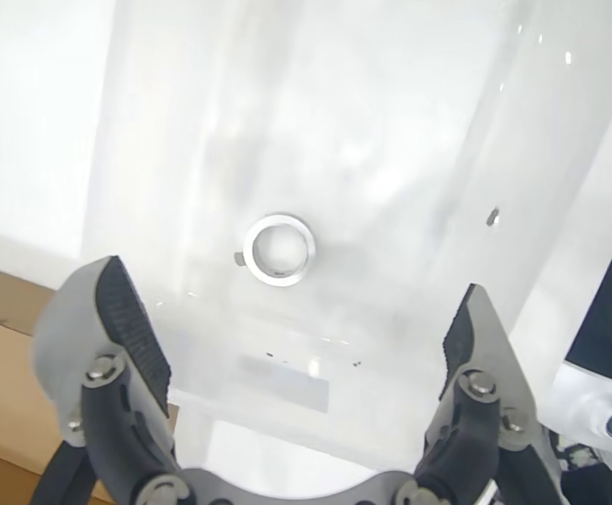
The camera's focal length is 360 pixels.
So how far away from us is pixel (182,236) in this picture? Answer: about 25.3 cm
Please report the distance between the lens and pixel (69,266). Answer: about 26.7 cm
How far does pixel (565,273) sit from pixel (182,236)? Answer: about 26.5 cm
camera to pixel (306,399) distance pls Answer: about 28.0 cm
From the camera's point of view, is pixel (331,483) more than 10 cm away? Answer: yes
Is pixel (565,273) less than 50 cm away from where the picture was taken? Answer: yes
